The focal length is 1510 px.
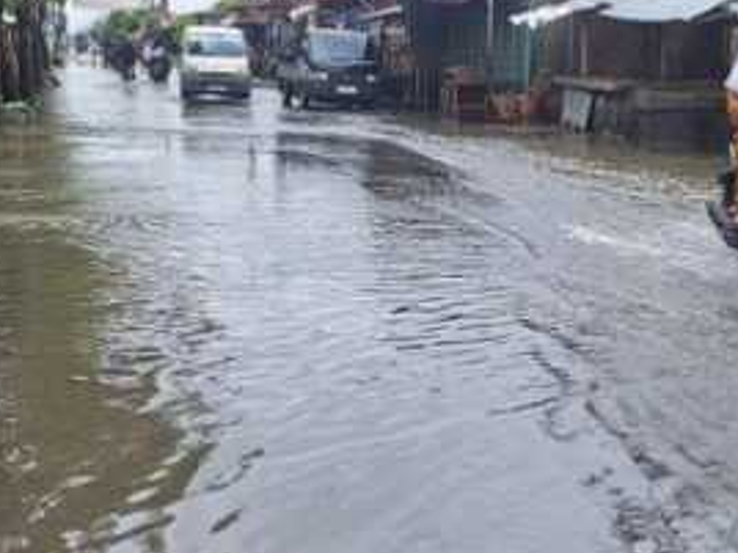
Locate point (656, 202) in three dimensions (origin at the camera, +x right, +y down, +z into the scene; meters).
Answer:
(2.97, -0.77, 15.41)

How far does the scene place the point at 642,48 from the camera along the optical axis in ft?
86.1

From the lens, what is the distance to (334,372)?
7.47 meters

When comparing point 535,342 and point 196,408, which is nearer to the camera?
point 196,408

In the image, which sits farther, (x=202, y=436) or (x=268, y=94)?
(x=268, y=94)

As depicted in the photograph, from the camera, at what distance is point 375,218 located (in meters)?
13.7

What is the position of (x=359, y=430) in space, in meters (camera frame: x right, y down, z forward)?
(-0.04, 0.66, 6.42)

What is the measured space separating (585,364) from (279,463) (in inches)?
87.8

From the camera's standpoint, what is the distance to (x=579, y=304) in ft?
30.7

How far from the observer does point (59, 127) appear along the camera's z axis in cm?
2667

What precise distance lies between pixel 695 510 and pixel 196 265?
241 inches

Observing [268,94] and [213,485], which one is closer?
[213,485]

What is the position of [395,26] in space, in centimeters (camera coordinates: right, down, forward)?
(73, -689, 4128)

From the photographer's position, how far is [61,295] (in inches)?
378

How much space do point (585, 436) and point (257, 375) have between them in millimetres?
1832

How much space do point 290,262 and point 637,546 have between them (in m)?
6.30

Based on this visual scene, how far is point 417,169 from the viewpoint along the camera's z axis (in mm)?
19051

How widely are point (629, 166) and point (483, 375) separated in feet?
42.0

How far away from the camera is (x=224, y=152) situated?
21.4 metres

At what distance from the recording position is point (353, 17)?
5200 centimetres

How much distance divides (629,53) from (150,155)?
9.76m

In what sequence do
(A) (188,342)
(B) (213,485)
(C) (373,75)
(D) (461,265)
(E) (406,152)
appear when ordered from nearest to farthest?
(B) (213,485), (A) (188,342), (D) (461,265), (E) (406,152), (C) (373,75)

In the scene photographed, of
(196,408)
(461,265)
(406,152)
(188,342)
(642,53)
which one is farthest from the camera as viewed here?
(642,53)
